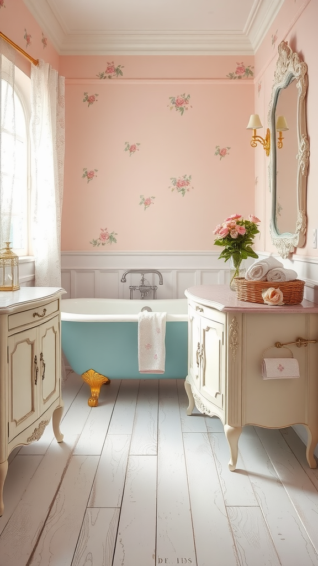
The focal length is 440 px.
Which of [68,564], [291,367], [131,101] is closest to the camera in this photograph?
[68,564]

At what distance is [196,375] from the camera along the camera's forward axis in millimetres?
2598

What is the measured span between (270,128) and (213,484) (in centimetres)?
238

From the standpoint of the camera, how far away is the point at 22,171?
341 centimetres

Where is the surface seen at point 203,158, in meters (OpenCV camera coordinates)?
(0.40, -1.09, 3.85)

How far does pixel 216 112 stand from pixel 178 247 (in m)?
1.22

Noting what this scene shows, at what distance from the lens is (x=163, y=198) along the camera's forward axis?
3865mm

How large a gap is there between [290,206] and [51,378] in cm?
173

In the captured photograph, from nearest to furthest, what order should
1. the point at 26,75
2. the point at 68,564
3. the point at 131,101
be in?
the point at 68,564, the point at 26,75, the point at 131,101

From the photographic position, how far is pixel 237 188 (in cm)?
386

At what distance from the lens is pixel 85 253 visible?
3887mm

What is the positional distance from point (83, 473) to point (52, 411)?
0.37 m

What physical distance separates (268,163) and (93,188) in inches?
59.8

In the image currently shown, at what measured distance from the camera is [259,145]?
367 cm

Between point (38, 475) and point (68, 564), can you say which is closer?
point (68, 564)

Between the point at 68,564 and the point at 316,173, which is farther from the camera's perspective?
the point at 316,173

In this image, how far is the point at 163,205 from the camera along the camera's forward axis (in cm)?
387

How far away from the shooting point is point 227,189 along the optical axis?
12.7ft

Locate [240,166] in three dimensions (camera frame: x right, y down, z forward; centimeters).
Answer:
(72, -102, 385)

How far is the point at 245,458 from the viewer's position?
227cm

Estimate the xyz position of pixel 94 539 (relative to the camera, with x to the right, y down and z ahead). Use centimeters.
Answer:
(-24, 94, 161)

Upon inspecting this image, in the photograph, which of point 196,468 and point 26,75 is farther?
point 26,75

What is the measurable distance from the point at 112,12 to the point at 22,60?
33.8 inches
